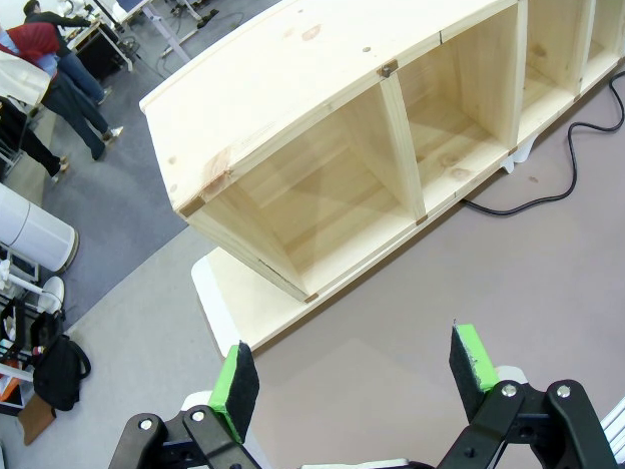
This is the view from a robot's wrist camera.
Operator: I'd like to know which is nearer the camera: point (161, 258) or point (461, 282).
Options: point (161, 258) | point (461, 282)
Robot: point (461, 282)
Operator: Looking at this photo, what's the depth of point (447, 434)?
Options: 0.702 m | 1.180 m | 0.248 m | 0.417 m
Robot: 0.417 m
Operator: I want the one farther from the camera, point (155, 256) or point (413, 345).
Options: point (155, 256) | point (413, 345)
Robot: point (155, 256)
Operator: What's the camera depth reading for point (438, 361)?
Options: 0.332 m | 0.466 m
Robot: 0.466 m
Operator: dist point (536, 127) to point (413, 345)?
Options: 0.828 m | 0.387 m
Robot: 0.387 m
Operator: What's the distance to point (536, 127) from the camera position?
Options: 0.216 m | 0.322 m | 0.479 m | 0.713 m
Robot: 0.479 m
